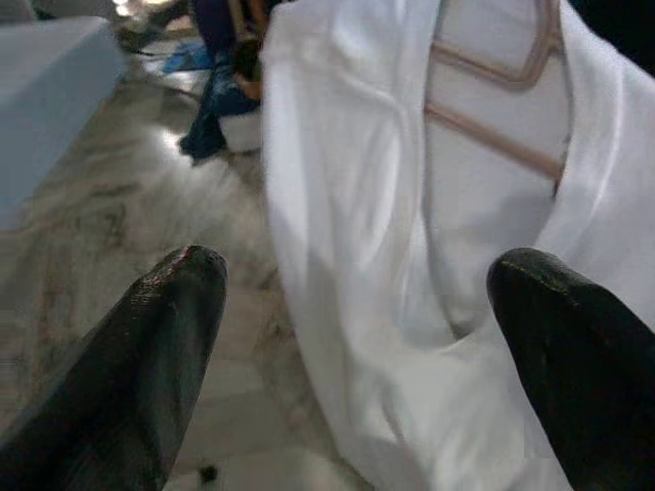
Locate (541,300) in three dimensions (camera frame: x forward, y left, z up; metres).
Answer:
(0.081, -0.041, -0.011)

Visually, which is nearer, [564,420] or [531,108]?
[564,420]

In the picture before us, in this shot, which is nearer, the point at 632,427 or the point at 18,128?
the point at 632,427

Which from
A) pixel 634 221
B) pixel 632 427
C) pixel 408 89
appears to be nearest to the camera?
pixel 632 427

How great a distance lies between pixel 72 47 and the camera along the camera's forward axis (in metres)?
0.33

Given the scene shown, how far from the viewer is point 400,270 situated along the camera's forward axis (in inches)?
14.22

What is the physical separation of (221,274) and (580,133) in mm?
221

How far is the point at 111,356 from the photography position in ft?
0.20

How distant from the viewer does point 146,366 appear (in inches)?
2.46

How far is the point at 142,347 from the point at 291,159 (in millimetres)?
359

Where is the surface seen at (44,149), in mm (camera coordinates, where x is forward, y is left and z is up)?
(272, 188, 63)

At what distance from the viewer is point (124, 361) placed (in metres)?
0.06

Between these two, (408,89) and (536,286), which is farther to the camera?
(408,89)

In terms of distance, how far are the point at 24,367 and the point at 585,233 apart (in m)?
1.18

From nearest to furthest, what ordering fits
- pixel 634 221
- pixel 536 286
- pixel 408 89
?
pixel 536 286, pixel 634 221, pixel 408 89

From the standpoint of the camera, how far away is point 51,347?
101.4cm

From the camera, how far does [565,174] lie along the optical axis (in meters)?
0.24

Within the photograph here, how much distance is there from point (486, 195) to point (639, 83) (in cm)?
10.9

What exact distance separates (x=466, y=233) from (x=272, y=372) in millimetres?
719

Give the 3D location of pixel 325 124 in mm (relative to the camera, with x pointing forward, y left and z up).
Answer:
(371, 4, 108)

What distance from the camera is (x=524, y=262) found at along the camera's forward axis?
0.297 ft

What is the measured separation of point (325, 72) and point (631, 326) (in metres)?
0.32

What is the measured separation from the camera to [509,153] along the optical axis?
0.893 ft
